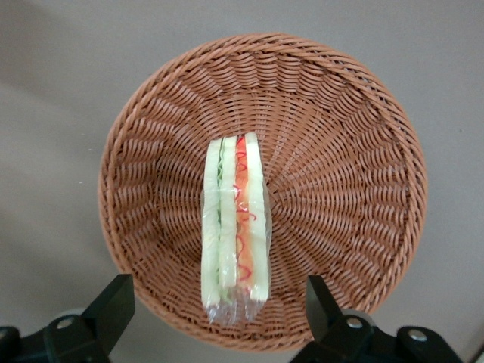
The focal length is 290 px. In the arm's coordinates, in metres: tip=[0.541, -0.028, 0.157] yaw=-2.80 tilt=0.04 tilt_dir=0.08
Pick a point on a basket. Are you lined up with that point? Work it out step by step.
Basket: at (348, 190)
Where the gripper would land: (229, 246)
Error right in the image ~ 0.114 m
Error up in the image ~ 0.025 m
Image right, in the arm's axes = (cos(yaw), sin(yaw)) = (cos(-2.80), sin(-2.80)) = (-0.942, -0.335)
Image up, in the arm's axes = (-sin(yaw), cos(yaw)) = (0.335, -0.942)
Move = error right * image right + error up * image up = 0.114 * (-0.942, -0.335) + 0.025 * (0.335, -0.942) = (-0.099, -0.062) m
Target = tip + move = (0.541, -0.028) + (-0.099, -0.062) = (0.442, -0.090) m
Length of the move = sqrt((-0.099)**2 + (-0.062)**2) = 0.117 m
Lined up (within 0.02 m)? 0.117 >= 0.02, so no
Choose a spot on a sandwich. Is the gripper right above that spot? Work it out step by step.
Sandwich: at (234, 227)
Where the gripper would land: (229, 246)
Error right in the image ~ 0.003 m
Error up in the image ~ 0.011 m
Image right, in the arm's axes = (cos(yaw), sin(yaw)) = (cos(-2.80), sin(-2.80)) = (-0.942, -0.335)
Image up, in the arm's axes = (-sin(yaw), cos(yaw)) = (0.335, -0.942)
Move = error right * image right + error up * image up = 0.003 * (-0.942, -0.335) + 0.011 * (0.335, -0.942) = (0.001, -0.011) m
Target = tip + move = (0.541, -0.028) + (0.001, -0.011) = (0.542, -0.039) m
Length of the move = sqrt(0.001**2 + (-0.011)**2) = 0.011 m
Lined up (within 0.02 m)? 0.011 < 0.02, so yes
